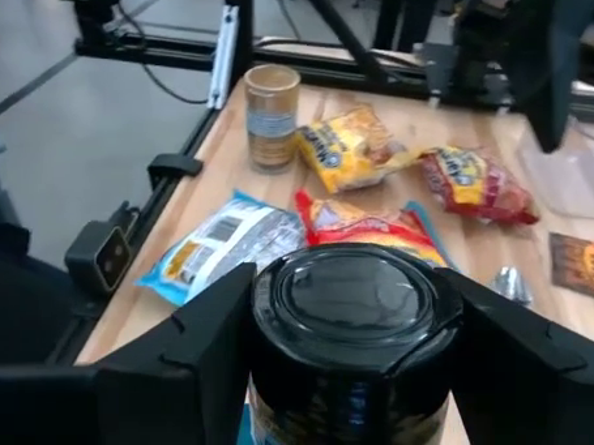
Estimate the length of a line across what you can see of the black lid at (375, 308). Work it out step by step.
True size ~ 4.1 cm
Opposite edges: (252, 301), (459, 314)
Size in the image = sqrt((459 - 252)**2 + (314 - 301)**2) = 207 px
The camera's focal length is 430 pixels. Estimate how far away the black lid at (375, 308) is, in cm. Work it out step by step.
Distance from the camera = focal length * true size / size in the image = 430 * 4.1 / 207 = 8.5 cm
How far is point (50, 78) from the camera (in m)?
2.313
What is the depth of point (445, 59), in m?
0.737
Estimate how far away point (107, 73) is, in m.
2.399
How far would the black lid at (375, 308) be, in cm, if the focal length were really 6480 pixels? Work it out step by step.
Distance from the camera = focal length * true size / size in the image = 6480 * 4.1 / 207 = 128.3 cm
